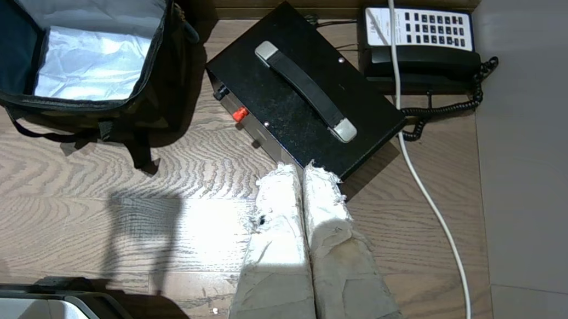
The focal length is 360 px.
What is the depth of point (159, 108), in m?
0.573
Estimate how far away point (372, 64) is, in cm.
61.8
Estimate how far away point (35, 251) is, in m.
0.644
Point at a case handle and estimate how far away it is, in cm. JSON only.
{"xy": [269, 53], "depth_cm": 53.6}
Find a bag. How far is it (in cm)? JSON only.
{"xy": [76, 62], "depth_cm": 69.3}
